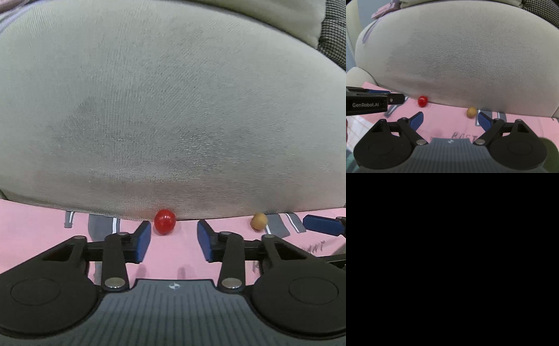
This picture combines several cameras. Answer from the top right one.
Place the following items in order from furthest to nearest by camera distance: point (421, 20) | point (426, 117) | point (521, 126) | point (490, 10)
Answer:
point (426, 117)
point (421, 20)
point (490, 10)
point (521, 126)

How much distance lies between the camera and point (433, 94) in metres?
0.226

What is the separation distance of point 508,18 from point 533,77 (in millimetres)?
134

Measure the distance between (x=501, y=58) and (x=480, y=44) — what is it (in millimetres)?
48

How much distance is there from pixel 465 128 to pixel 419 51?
7.51 inches

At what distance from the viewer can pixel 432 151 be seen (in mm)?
46

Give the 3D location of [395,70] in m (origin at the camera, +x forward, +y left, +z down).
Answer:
(0.222, 0.152, -0.046)

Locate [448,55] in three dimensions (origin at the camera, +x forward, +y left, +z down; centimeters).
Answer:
(18.4, 1.2, -6.4)

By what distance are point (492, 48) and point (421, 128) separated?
0.217m

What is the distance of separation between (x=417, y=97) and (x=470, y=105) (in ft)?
0.434

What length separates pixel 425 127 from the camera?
0.197 m

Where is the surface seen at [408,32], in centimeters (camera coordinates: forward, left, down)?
(18.2, 10.5, -12.7)

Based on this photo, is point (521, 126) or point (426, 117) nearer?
point (521, 126)

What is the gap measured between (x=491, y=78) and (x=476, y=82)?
3.1cm

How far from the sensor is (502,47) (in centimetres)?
15.9

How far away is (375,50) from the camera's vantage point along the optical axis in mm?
217

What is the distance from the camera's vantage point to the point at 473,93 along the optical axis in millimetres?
205

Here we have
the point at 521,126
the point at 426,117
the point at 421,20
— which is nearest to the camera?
the point at 521,126

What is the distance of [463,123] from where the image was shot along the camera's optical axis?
20.7 centimetres

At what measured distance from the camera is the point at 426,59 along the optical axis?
0.640 ft

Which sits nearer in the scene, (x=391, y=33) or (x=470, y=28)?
(x=470, y=28)

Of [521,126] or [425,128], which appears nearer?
[521,126]

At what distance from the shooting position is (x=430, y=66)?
19.9 cm
